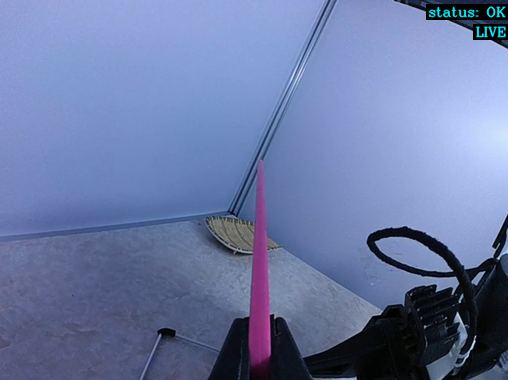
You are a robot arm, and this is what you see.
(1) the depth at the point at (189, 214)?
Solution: 822 millimeters
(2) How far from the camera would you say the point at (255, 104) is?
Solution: 821 millimeters
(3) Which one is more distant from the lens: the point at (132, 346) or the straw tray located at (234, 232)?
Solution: The straw tray located at (234, 232)
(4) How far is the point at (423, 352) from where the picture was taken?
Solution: 109 millimeters
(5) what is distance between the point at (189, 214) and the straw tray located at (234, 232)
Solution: 151 millimeters
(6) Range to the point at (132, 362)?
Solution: 283 millimeters
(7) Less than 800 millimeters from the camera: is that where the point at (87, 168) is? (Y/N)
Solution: Y
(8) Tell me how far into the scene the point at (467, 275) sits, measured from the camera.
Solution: 115 millimeters
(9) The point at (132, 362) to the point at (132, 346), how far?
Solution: 27 millimeters
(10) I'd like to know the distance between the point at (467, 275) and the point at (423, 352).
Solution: 46 millimeters
